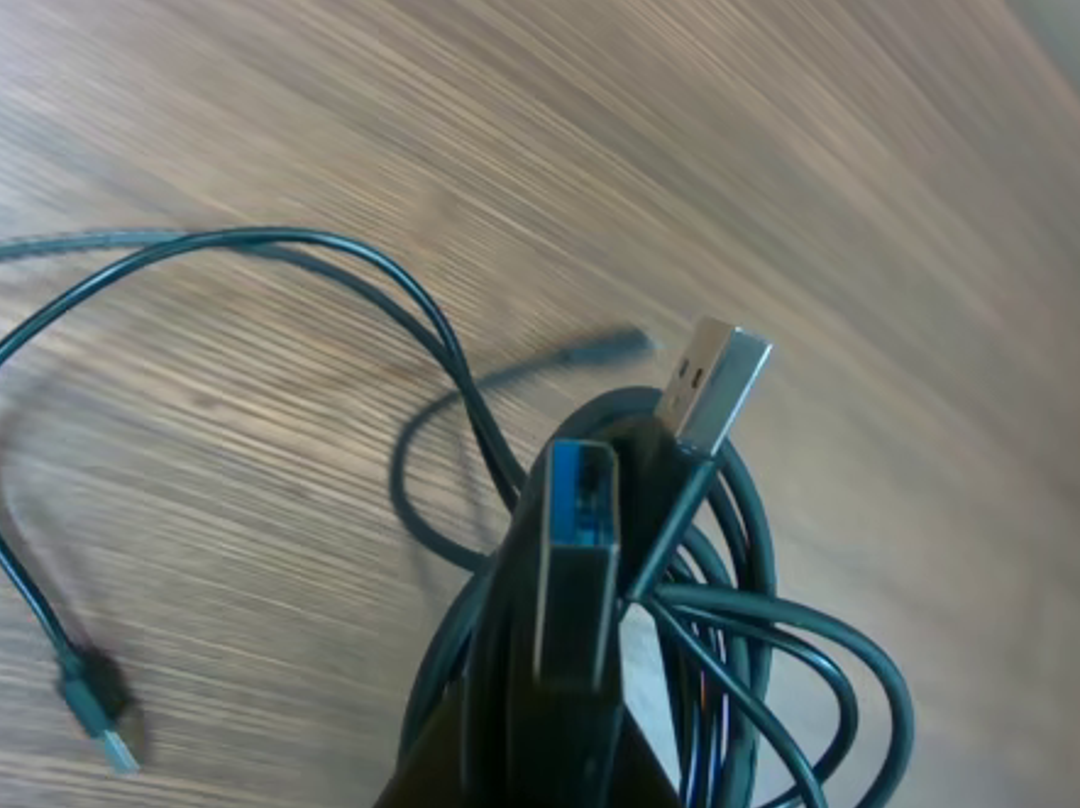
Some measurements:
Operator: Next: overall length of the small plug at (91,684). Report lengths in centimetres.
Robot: 2.8 cm
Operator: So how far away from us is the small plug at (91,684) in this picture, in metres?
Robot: 0.192 m
